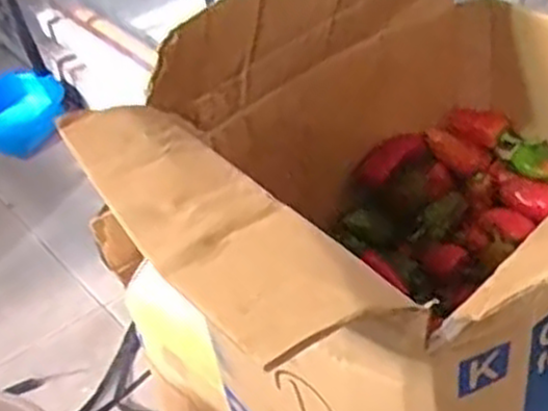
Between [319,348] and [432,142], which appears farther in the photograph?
[432,142]

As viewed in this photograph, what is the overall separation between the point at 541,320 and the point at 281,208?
16.6 centimetres

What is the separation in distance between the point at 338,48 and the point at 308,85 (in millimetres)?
40

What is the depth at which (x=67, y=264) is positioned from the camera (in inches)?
66.69

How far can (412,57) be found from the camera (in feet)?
2.549

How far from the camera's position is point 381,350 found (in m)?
0.461

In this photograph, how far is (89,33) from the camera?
232.9 cm

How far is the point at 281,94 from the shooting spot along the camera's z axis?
0.689 meters

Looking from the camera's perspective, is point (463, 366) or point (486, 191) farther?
point (486, 191)

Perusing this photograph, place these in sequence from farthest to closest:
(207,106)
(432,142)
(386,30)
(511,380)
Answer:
(432,142) → (386,30) → (207,106) → (511,380)

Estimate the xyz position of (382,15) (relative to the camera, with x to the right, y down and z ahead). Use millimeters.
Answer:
(94, -164, 720)

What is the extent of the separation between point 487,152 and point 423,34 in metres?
0.134

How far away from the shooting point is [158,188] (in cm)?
51.0

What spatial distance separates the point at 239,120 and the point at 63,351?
101.4 centimetres

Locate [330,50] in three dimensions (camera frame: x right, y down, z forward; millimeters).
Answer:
(48, -129, 701)

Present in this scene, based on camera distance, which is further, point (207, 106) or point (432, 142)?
point (432, 142)

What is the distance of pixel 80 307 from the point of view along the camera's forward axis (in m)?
1.626

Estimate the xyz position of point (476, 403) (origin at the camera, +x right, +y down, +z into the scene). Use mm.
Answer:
(122, 119, 484)

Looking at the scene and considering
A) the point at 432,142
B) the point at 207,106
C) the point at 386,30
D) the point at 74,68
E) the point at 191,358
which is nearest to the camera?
the point at 207,106

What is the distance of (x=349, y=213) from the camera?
81.7 centimetres

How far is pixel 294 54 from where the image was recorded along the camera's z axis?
67.0 cm

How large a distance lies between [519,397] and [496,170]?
35.3cm

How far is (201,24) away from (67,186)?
4.936 ft
